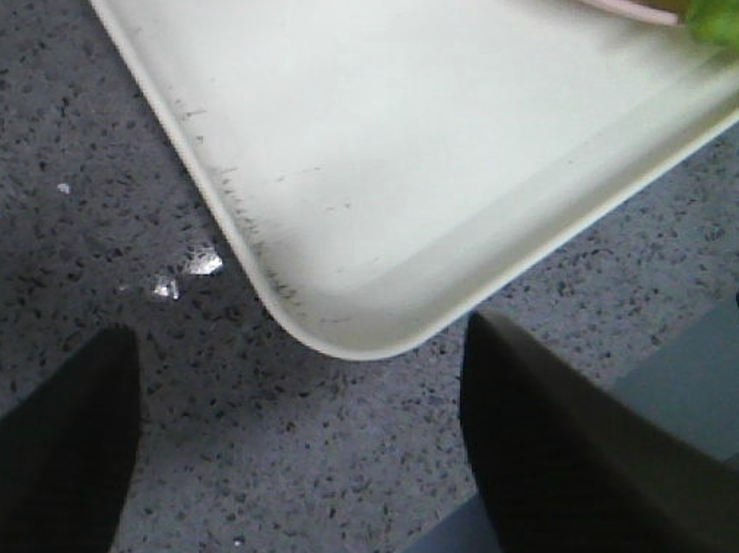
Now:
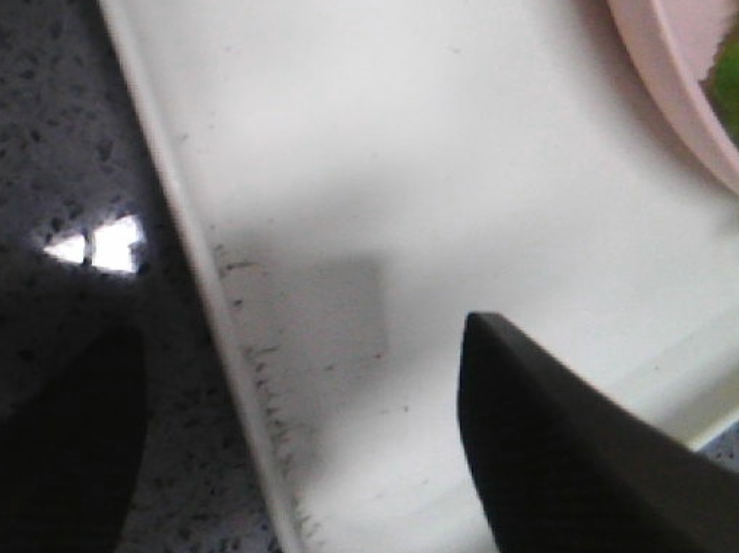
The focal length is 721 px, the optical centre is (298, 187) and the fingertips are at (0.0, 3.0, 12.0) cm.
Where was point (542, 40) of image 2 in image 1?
out of view
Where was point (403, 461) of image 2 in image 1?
[356, 245]
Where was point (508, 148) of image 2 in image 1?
[394, 5]
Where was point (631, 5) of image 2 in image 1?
out of view
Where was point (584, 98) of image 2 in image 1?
out of view
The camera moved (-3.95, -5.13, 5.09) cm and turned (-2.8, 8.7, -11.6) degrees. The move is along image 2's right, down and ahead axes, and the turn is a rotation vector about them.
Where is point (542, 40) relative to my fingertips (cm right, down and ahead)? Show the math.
Same point in image 1: out of view, so can't triangulate
Depth by eye ≈ 16.1 cm
Right of the camera = (x − centre x) × depth ÷ focal length = (542 − 298) × 16.1 ÷ 721 = 5.4 cm
Down from the camera = (y − centre y) × depth ÷ focal length = (40 − 187) × 16.1 ÷ 721 = -3.3 cm
From the fingertips = (right, down, depth) − fingertips = (5.4, -3.3, 16.1) − (0.0, 3.0, 12.0) = (5.4, -6.3, 4.1) cm
Between the fingers? no
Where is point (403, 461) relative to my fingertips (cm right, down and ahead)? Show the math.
Same point in image 1: (356, 245)
Lens distortion: small
Corrected for the turn = (356, 245) rotated by (2.8, -8.7, 11.6) degrees = (238, 209)
Disparity in y = 209 − 461 = -252 px
Pixels from centre = 209 − 187 = 22 px
Depth = (focal length × move down − pixels from centre × move ahead) ÷ disparity = (721 × (-5.13) − 22 × 5.09) ÷ (-252) = (-3698.73 − 111.98) ÷ (-252) = -3810.71 ÷ (-252) = 15.1 cm
Right of the camera = (x − centre x) × depth ÷ focal length = (403 − 298) × 15.1 ÷ 721 = 2.2 cm
Down from the camera = (y − centre y) × depth ÷ focal length = (461 − 187) × 15.1 ÷ 721 = 5.7 cm
From the fingertips = (right, down, depth) − fingertips = (2.2, 5.7, 15.1) − (0.0, 3.0, 12.0) = (2.2, 2.7, 3.1) cm
Between the fingers? no
